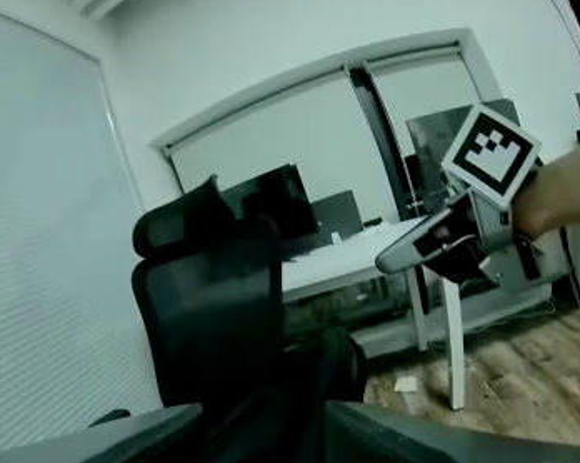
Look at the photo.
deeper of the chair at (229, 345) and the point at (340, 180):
The point at (340, 180)
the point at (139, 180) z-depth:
141 centimeters
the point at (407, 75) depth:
165 centimeters
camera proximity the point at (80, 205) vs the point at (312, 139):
The point at (80, 205)
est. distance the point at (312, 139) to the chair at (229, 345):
148 centimeters
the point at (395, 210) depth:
169 centimeters
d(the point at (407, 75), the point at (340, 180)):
93 centimeters
